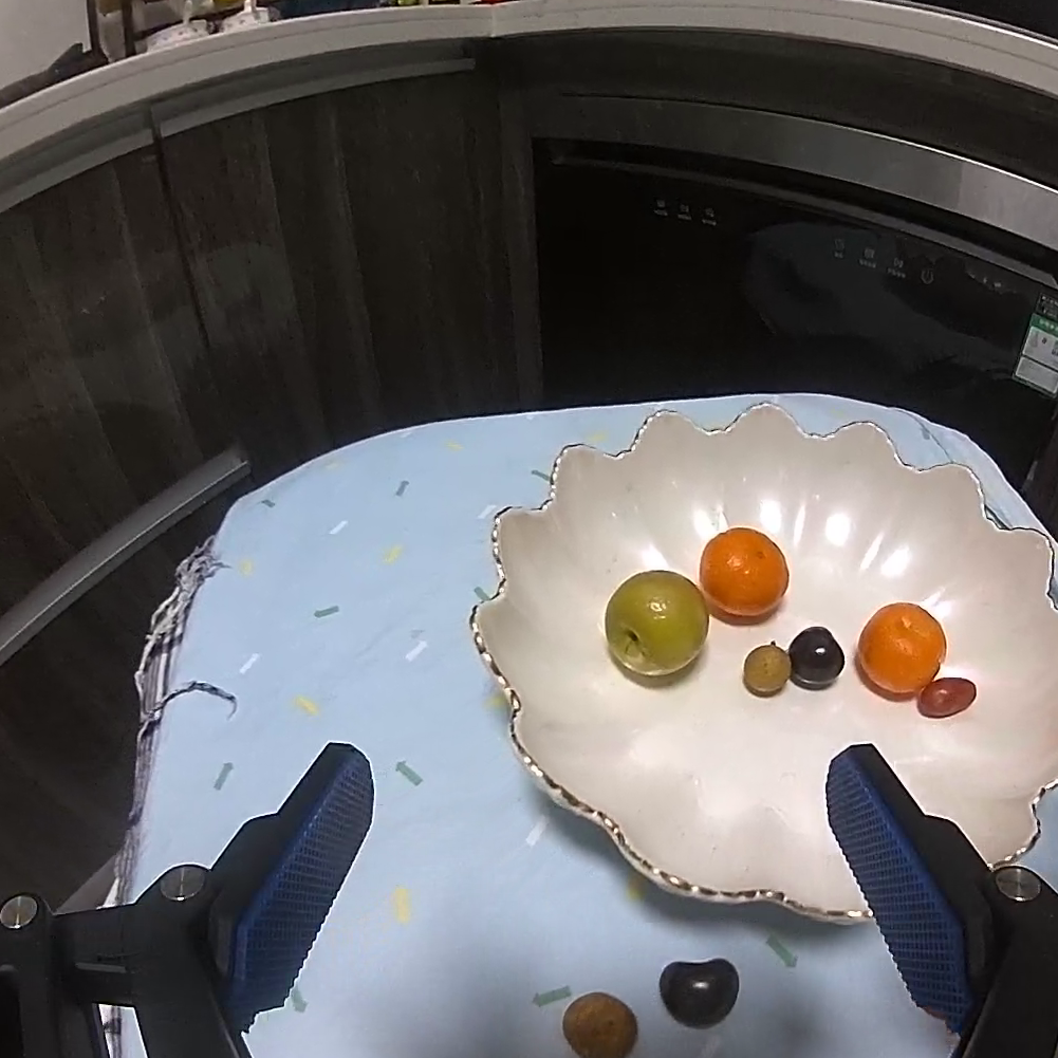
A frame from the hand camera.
The green fruit at (655,619) is the target. Which way does the red fruit at (944,694) have to move in the image to reach it, right or left?
(A) right
(B) left
B

Is the green fruit at (655,619) too wide to be grasped by fingers that can open only to 2 cm?
(A) Yes
(B) No
A

Given that the dishwasher won't move, must the green fruit at (655,619) go left or right to reach it?
(A) right
(B) left
A

Which direction on screen, down or up, brings the brown fruit at (600,1026) to the green fruit at (655,619)?
(A) down
(B) up
B

